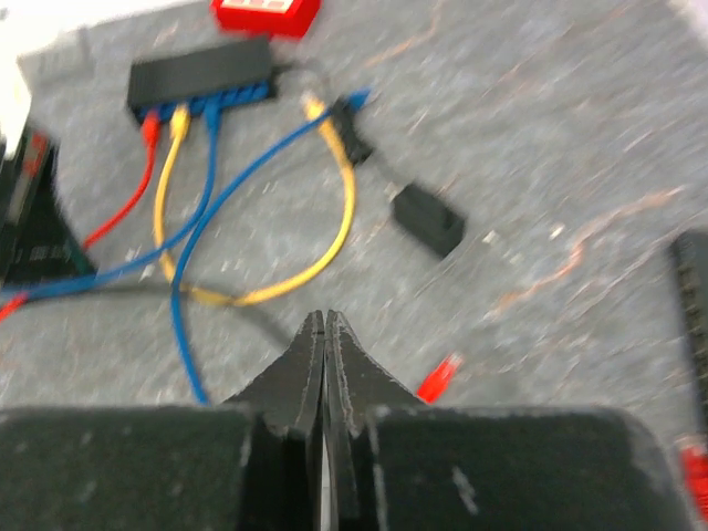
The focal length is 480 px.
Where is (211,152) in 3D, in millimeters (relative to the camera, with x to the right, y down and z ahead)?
(-125, -99, 412)

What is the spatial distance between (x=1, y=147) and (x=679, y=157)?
45.5 cm

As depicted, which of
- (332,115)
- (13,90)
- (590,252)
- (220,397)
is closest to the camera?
(13,90)

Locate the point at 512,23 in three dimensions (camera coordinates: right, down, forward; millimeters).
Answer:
(151, -231, 463)

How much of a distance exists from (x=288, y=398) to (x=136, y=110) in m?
0.43

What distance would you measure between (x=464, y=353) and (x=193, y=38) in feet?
1.42

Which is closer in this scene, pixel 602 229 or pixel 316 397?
pixel 316 397

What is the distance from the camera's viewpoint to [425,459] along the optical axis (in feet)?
0.11

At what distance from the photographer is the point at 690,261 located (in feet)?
1.02

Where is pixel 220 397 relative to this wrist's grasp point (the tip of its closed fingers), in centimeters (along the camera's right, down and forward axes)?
(-8.3, 7.3, 17.3)

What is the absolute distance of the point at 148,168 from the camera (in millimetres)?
410

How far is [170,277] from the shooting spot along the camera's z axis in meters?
0.37

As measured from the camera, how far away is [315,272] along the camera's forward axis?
35.8 cm

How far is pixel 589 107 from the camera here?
1.332 ft

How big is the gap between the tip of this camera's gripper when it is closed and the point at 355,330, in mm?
189

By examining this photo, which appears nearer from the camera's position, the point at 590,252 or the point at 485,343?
the point at 485,343

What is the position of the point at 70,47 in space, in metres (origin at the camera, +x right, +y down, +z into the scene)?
(-0.154, -0.119, 0.250)

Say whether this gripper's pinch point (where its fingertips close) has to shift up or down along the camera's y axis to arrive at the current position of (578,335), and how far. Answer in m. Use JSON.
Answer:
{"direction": "down", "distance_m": 0.028}

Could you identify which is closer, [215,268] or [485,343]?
[485,343]

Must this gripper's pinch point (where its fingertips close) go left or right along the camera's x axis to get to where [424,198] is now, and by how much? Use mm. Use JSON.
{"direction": "right", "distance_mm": 57}

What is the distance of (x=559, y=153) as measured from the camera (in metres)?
0.39

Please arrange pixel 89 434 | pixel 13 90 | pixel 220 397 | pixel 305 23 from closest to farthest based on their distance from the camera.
pixel 89 434, pixel 13 90, pixel 220 397, pixel 305 23

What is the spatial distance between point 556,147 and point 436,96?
0.11m

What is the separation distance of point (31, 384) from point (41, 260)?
0.10 meters

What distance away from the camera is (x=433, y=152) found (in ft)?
1.32

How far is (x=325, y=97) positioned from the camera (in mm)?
444

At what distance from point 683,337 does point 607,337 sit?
4.5 centimetres
